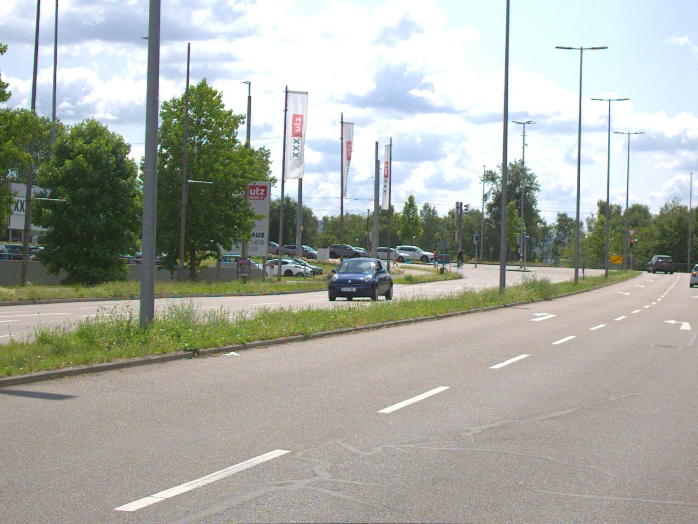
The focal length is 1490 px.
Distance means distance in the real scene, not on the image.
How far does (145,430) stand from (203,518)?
3.82 meters

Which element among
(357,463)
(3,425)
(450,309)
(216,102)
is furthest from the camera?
(216,102)

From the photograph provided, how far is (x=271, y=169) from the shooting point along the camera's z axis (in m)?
75.4

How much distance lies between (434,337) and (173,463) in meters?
15.8

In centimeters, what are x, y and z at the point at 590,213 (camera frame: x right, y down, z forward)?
(1220, -241, 7554)

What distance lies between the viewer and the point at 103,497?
8.96 metres

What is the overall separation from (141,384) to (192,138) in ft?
191

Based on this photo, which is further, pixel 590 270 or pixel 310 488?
pixel 590 270

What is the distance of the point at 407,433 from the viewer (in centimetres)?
1288

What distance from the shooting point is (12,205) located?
4828cm

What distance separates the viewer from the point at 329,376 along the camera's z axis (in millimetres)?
17540

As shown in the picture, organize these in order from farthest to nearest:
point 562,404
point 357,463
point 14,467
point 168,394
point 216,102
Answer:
point 216,102, point 562,404, point 168,394, point 357,463, point 14,467

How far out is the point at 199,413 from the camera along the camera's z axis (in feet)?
44.0

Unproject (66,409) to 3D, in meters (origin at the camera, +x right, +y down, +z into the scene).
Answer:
(-2.48, 1.29, 13.13)

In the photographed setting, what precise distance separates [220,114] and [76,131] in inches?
499

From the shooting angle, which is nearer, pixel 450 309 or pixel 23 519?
pixel 23 519

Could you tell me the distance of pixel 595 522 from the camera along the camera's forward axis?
9162 millimetres

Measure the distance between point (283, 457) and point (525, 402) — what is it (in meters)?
5.32

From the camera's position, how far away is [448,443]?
488 inches

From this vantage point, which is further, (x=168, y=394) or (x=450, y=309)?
(x=450, y=309)

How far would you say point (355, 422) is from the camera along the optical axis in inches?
529

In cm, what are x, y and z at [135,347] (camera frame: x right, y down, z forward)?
(-258, 102, 1802)

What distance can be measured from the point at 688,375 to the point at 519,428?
7.55 metres
